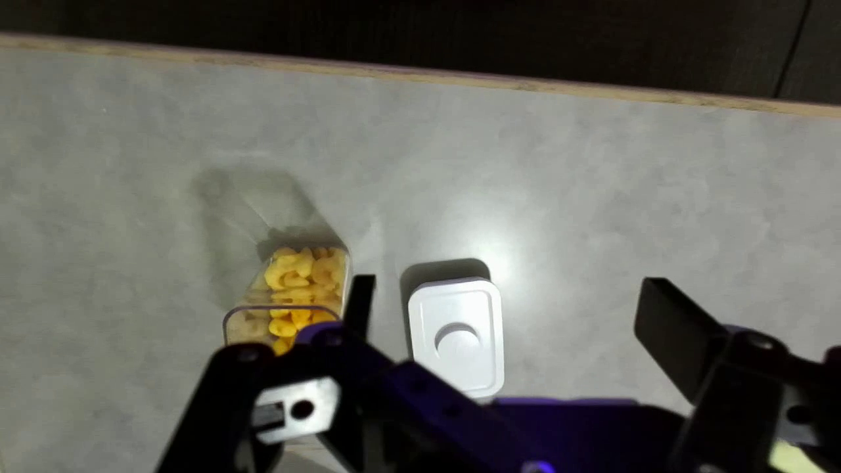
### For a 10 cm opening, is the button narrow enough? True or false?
True

